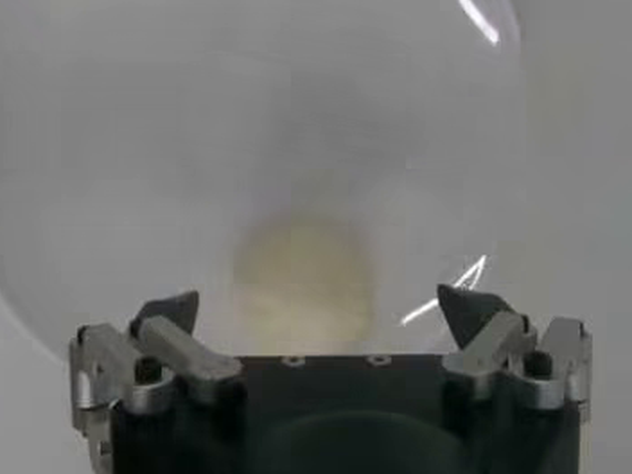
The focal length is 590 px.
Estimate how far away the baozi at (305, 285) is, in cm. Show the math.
Actual size ≈ 7.9 cm
Edges: (238, 289), (372, 282)
Size in pixels = √((372 - 238)² + (289 - 282)²) = 134 px
Depth = focal length · actual size / size in pixels = 590 · 7.9 / 134 = 34.8 cm
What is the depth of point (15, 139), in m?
0.283
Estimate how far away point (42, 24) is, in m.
0.281
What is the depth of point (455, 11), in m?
0.337
